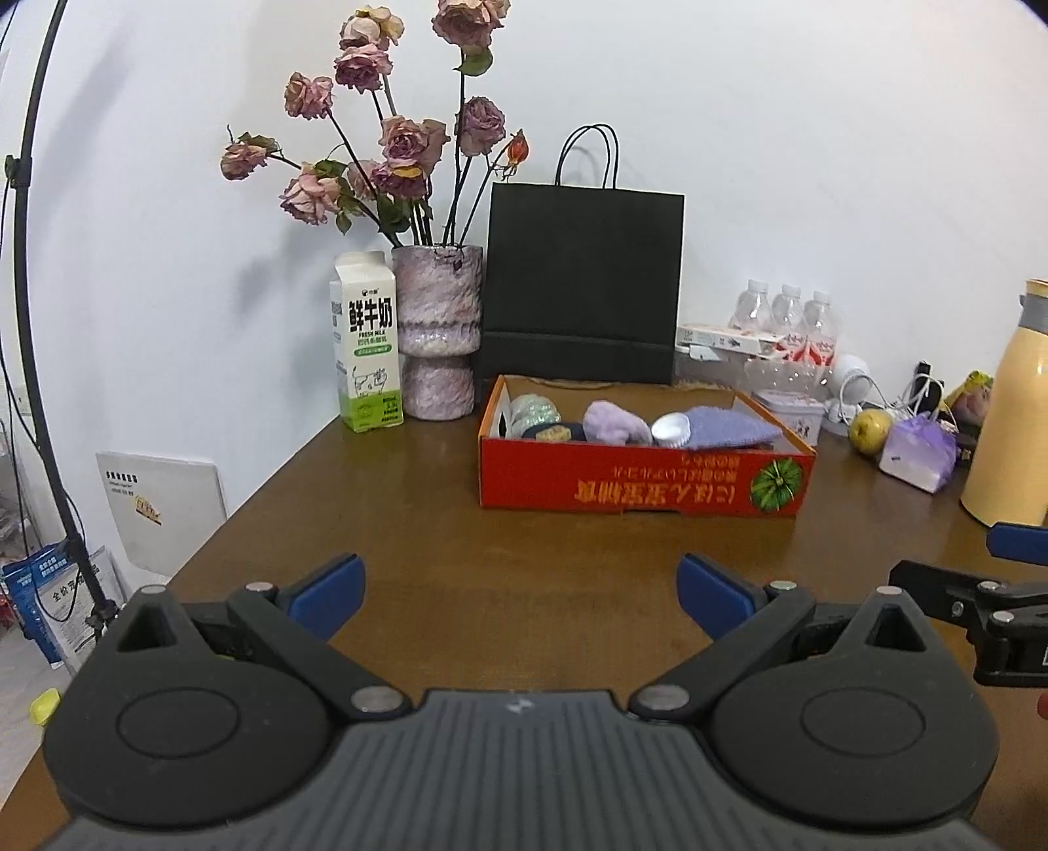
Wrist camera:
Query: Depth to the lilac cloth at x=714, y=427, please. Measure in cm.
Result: Around 45.1 cm.
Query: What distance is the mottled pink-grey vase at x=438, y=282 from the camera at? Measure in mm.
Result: About 591 mm from the camera.
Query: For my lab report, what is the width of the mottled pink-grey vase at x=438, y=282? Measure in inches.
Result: It's about 4.2 in across.
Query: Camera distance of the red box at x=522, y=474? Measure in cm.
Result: It's about 42.9 cm away.
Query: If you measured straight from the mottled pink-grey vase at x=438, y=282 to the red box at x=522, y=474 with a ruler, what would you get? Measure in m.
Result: roughly 0.299 m
